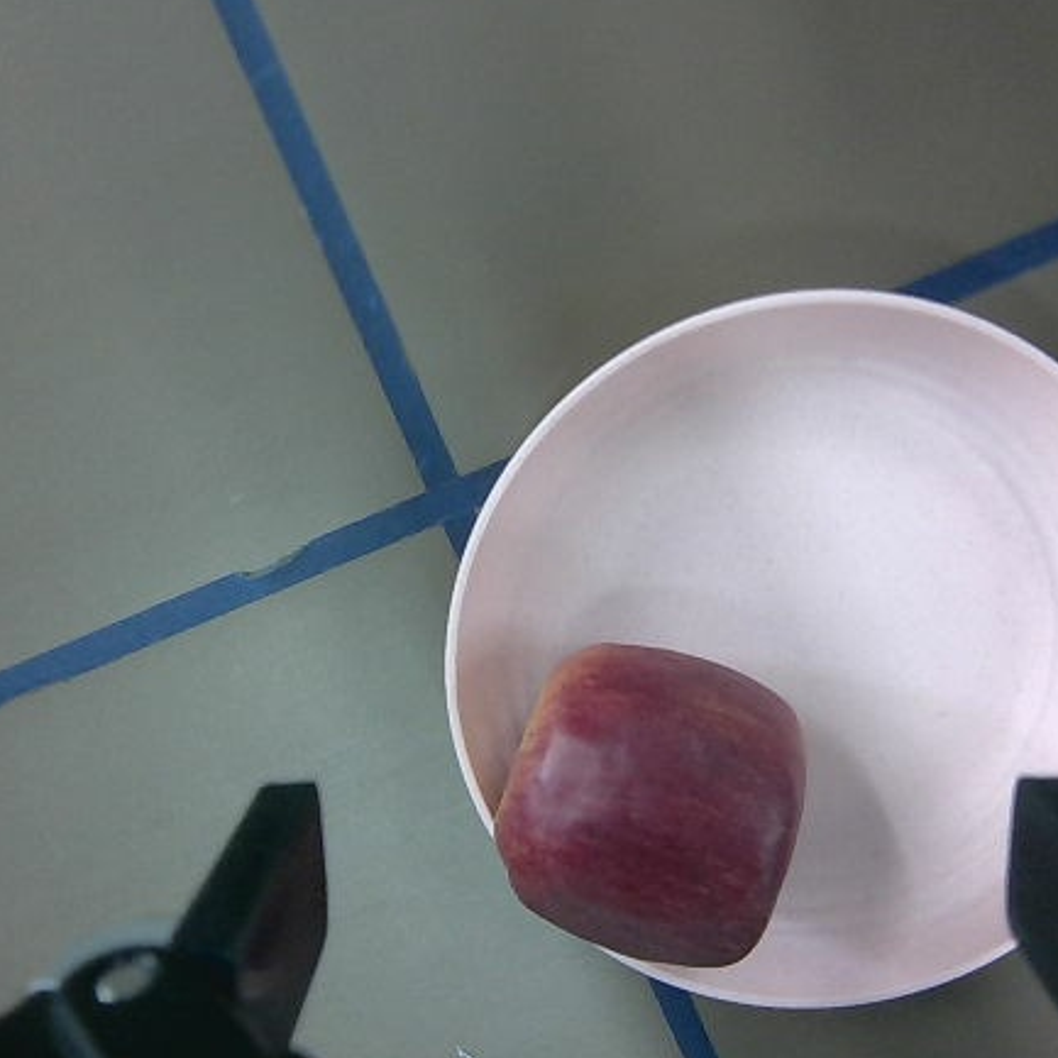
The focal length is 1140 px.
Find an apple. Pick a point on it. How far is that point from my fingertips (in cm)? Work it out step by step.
Where the fingertips would meet: at (664, 805), depth ≈ 15.9 cm
Apple: at (656, 783), depth ≈ 25.6 cm
Ahead = object depth − fingertip depth = 25.6 − 15.9 = 9.7 cm
Right of the fingertips ≈ 0.5 cm
Down from the fingertips ≈ 1.9 cm
Total distance = √(ahead² + right² + down²) = √(9.7² + 0.5² + 1.9²) = 9.9 cm
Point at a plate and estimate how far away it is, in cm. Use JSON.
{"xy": [841, 494], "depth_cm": 31.4}
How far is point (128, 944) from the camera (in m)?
0.342
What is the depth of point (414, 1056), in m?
0.353
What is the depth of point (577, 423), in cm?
29.2
